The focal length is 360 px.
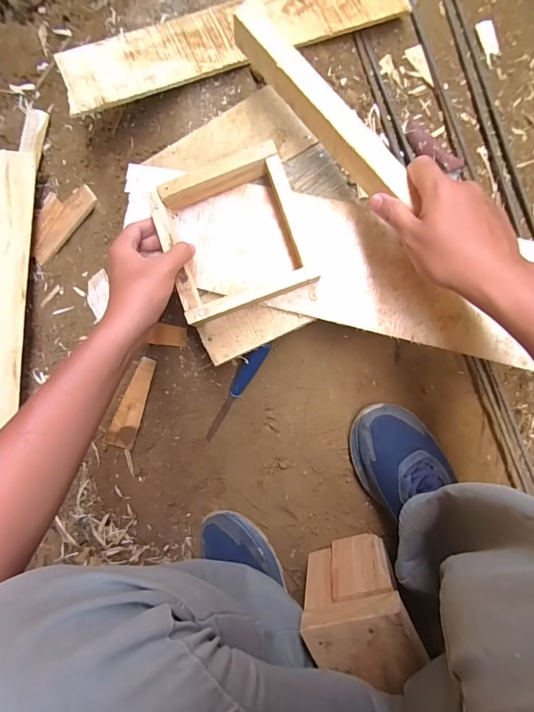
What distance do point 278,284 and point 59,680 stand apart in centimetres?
33.3

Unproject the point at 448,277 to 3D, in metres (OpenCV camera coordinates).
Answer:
(0.150, -0.064, 0.296)

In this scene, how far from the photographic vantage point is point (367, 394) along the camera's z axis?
0.51 meters

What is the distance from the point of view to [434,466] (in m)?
0.45

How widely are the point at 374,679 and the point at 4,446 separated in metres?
0.45

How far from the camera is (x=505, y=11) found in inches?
21.66

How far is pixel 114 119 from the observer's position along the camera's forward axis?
0.57m

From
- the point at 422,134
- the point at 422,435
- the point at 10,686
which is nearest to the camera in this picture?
the point at 10,686

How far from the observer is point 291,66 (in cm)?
34.7

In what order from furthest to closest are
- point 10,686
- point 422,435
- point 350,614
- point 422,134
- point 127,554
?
point 127,554
point 422,134
point 422,435
point 350,614
point 10,686

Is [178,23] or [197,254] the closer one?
[197,254]

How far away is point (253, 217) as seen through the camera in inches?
16.72

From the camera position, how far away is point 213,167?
0.39 metres

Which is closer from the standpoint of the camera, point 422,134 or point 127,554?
point 422,134

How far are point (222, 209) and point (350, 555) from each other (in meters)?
0.47

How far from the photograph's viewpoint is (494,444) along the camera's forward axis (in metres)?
0.52

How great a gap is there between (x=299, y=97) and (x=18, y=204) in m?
0.48

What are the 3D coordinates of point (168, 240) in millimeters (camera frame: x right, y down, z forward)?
(-106, -125, 394)

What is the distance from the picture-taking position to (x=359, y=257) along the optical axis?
404 millimetres

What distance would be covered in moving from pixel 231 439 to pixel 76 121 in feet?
1.92

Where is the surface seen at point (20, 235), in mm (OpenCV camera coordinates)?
(-394, -192, 585)

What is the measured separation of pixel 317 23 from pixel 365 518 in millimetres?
687
